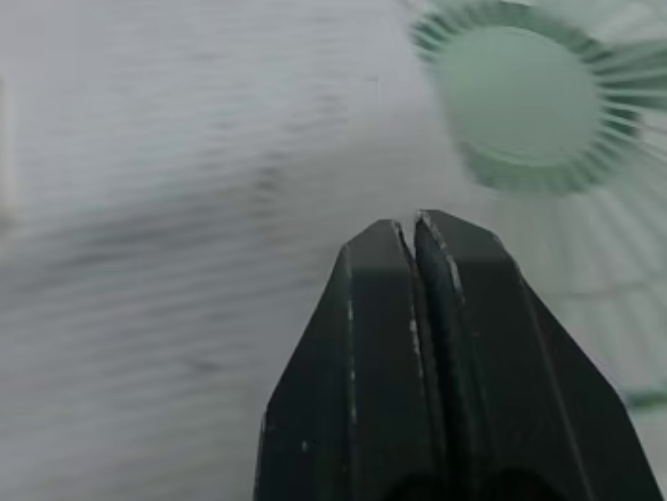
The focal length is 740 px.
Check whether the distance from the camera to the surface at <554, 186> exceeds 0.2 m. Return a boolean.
False
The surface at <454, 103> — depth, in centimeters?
~12.1 cm
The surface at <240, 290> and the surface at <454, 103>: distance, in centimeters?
~4.9 cm
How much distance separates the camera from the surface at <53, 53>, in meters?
~0.112 m
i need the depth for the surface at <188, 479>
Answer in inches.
~3.4 in
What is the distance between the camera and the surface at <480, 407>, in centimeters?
~6.3 cm
